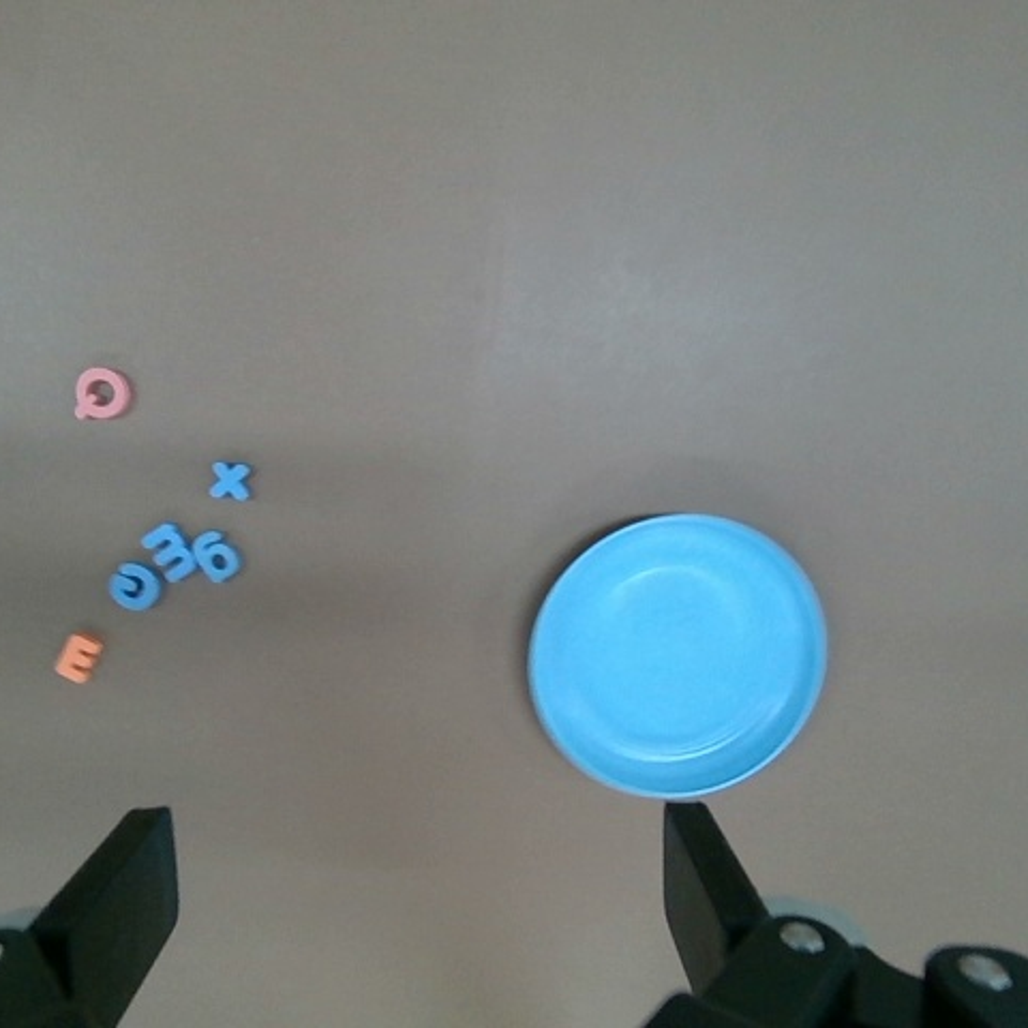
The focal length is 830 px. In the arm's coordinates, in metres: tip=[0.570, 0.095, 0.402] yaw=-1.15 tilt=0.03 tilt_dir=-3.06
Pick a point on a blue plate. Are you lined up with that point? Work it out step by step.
Blue plate: pixel (679, 632)
Where the gripper would land: (458, 519)
Error right in the picture: about 0.153 m
Error up in the picture: about -0.083 m
Picture right, in the arm's axes = (cos(yaw), sin(yaw)) = (cos(-1.15), sin(-1.15)) = (0.408, -0.913)
Picture up, in the arm's axes = (-sin(yaw), cos(yaw)) = (0.913, 0.408)
Move = error right * picture right + error up * picture up = 0.153 * (0.408, -0.913) + (-0.083) * (0.913, 0.408) = (-0.013, -0.174) m
New position = tip + move = (0.570, 0.095) + (-0.013, -0.174) = (0.557, -0.079) m
Distance to move = sqrt((-0.013)^2 + (-0.174)^2) = 0.174 m
Lined up (within 0.02 m)? 0.174 >= 0.02, so no
